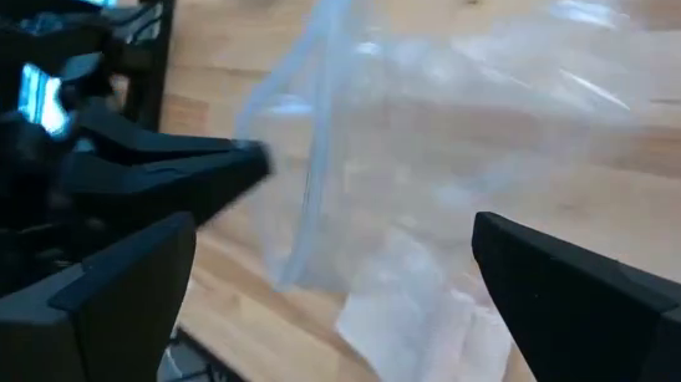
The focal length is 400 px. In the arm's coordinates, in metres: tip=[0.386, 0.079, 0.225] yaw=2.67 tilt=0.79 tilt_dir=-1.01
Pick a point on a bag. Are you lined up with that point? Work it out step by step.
Bag: at (428, 96)
Where the gripper would land, going straight down: (529, 190)
Gap right in the picture: about -0.075 m
Gap up in the picture: about 0.076 m
Picture right, in the arm's axes = (cos(yaw), sin(yaw)) = (cos(2.67), sin(2.67)) = (-0.891, 0.454)
Picture up, in the arm's axes = (-sin(yaw), cos(yaw)) = (-0.454, -0.891)
Move = gap right * picture right + gap up * picture up = -0.075 * (-0.891, 0.454) + 0.076 * (-0.454, -0.891) = (0.032, -0.102) m
Target = tip + move = (0.386, 0.079) + (0.032, -0.102) = (0.418, -0.023) m
Length of the move = sqrt(0.032^2 + (-0.102)^2) = 0.107 m
Lined up (within 0.02 m)? 0.107 >= 0.02, so no
